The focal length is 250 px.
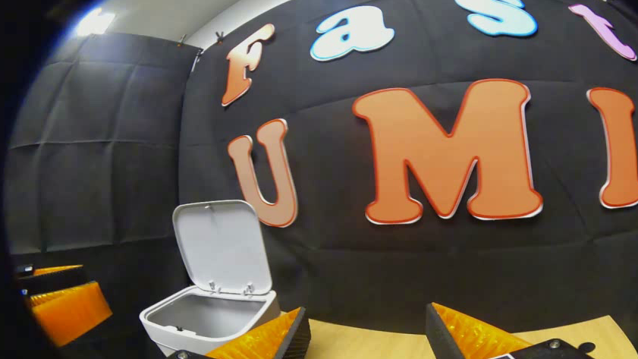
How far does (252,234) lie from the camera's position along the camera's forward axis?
15.73 inches

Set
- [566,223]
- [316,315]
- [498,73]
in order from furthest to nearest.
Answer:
[316,315] → [498,73] → [566,223]

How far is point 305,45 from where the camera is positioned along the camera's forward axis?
636mm

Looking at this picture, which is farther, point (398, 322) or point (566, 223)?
point (398, 322)

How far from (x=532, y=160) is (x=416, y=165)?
0.799ft

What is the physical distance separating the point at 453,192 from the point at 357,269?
306mm

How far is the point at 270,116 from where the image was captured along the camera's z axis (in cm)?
68.5

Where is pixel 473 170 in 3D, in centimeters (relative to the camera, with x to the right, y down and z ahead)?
(28.9, -2.7, 39.5)

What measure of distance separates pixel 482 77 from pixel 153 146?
1.035 metres

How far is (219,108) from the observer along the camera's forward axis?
823mm

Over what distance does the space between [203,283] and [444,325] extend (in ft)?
1.557

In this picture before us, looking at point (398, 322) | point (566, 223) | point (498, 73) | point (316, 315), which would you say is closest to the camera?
point (566, 223)

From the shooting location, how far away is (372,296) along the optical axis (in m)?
0.528

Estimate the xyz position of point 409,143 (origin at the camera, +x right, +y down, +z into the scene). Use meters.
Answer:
(0.181, -0.088, 0.467)

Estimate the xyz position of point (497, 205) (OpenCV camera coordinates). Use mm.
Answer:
(335, 48, 368)

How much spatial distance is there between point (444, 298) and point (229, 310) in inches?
18.64

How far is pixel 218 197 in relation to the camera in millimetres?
797

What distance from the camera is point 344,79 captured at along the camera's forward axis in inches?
22.11

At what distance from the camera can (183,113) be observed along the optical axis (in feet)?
3.099

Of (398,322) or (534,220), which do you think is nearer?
(534,220)

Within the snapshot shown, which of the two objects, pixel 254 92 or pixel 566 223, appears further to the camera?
pixel 254 92

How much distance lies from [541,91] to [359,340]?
2.699 feet

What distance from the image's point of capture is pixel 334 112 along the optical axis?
0.572m
